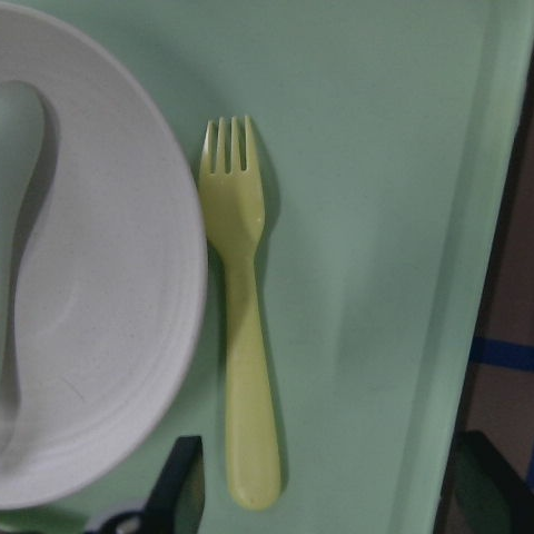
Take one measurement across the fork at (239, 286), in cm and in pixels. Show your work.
Physical size ≈ 15.9 cm
Edge pixels: (223, 118), (262, 508)
Apparent size = √((262 − 223)² + (508 − 118)²) = 392 px
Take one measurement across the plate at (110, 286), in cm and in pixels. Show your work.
Physical size ≈ 17.6 cm
Edge pixels: (68, 26), (68, 493)
Apparent size = 493 − 26 = 467 px
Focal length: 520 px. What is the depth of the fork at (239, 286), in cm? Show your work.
Distance from the camera = focal length × physical size / apparent size = 520 × 15.9 / 392 = 21.1 cm
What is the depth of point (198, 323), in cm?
18.7
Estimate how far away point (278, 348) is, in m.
0.213
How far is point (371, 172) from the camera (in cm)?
20.1
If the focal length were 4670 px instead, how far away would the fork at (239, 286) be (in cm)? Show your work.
Distance from the camera = focal length × physical size / apparent size = 4670 × 15.9 / 392 = 189.4 cm
